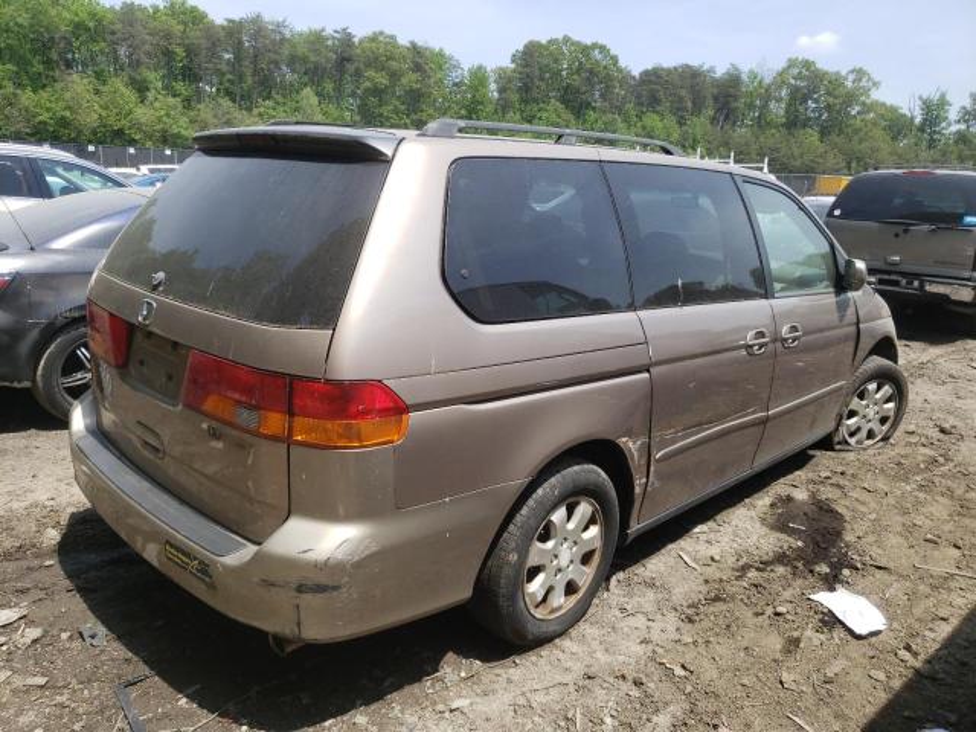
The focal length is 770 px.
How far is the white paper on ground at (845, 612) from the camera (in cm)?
325.4
